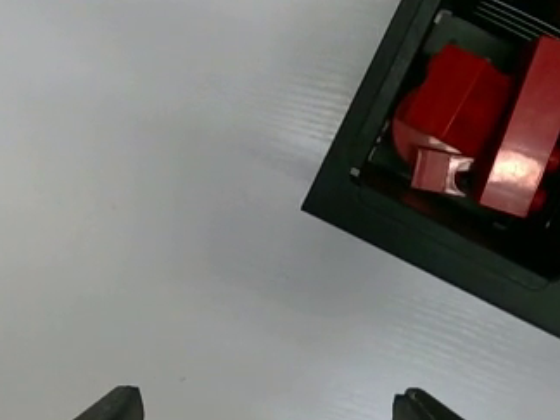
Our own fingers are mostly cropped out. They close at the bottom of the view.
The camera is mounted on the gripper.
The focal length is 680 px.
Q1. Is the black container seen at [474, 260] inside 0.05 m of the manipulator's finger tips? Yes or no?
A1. No.

